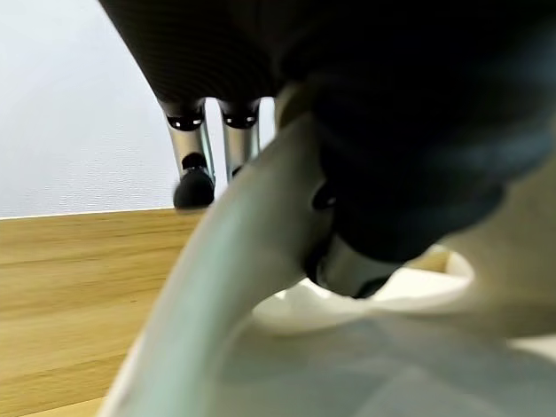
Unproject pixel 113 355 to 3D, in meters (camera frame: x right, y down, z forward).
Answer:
(-0.064, 0.057, 0.105)

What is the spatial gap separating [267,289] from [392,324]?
0.179ft

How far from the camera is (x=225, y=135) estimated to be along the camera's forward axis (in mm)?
142

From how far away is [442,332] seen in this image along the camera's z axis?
0.321ft

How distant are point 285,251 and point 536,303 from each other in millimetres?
98

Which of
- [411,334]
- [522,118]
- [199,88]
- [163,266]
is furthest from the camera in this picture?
[163,266]

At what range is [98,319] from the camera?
0.107m

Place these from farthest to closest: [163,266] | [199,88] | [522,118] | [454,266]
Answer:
[454,266] → [163,266] → [199,88] → [522,118]

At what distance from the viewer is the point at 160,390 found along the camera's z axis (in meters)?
0.062

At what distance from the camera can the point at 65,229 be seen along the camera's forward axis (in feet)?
0.394

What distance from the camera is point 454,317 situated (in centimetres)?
10.2

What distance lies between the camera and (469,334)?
0.316 ft

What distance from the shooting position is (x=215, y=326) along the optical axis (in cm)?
7.7

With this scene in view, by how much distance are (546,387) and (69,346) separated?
0.553 ft

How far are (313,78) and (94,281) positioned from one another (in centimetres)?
11.5

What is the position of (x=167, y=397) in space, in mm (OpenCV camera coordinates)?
(-25, 43, 61)

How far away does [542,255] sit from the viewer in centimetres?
9.0

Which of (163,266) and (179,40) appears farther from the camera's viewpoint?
(163,266)

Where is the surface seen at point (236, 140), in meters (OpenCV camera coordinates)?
(-0.020, -0.033, 0.138)

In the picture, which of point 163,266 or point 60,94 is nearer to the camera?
point 163,266

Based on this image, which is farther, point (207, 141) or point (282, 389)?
point (207, 141)

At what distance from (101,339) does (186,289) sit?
0.064 m

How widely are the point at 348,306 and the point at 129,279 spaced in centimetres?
9.2
